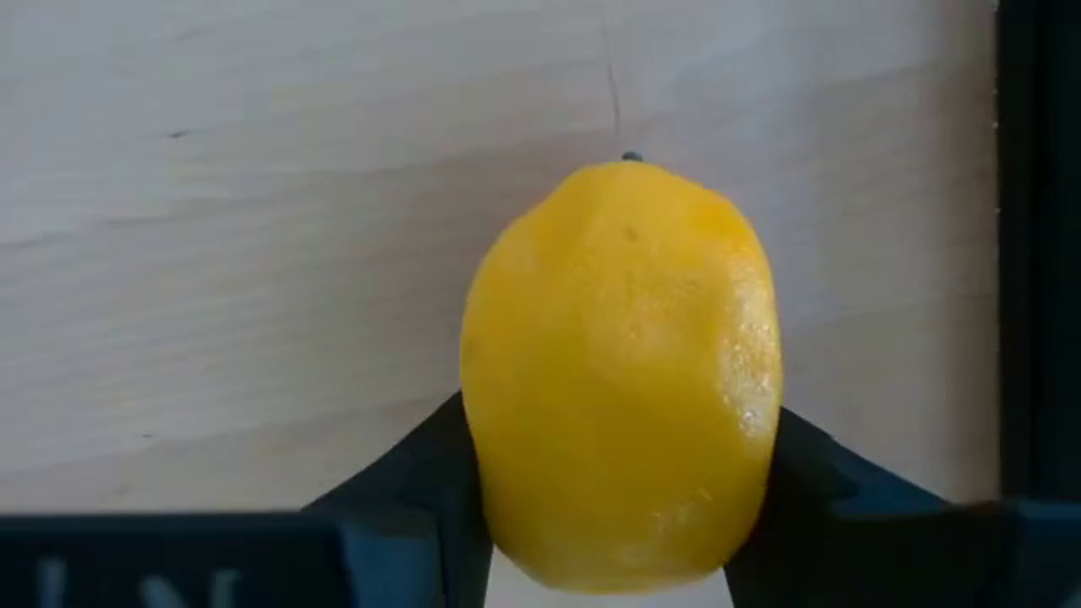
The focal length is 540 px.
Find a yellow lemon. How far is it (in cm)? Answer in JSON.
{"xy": [620, 343], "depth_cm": 7.0}
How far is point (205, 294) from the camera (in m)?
0.110
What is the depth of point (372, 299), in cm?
11.0
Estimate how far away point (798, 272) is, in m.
0.108
